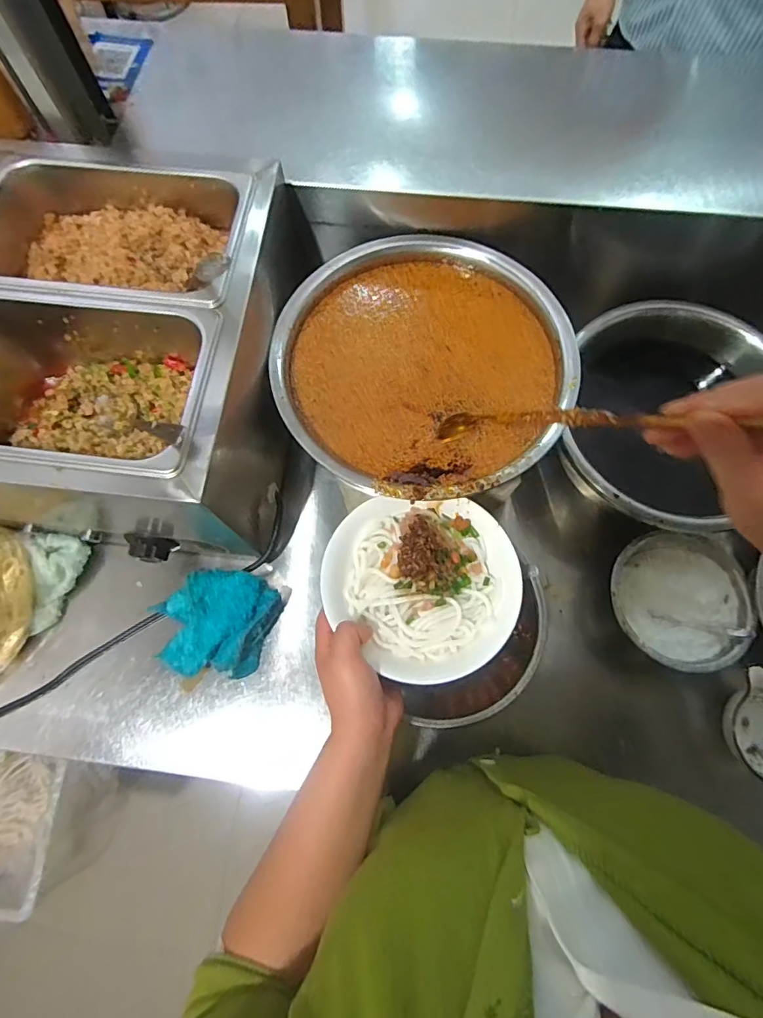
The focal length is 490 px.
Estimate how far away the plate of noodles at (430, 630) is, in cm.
43.9
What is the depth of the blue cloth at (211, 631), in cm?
54.3
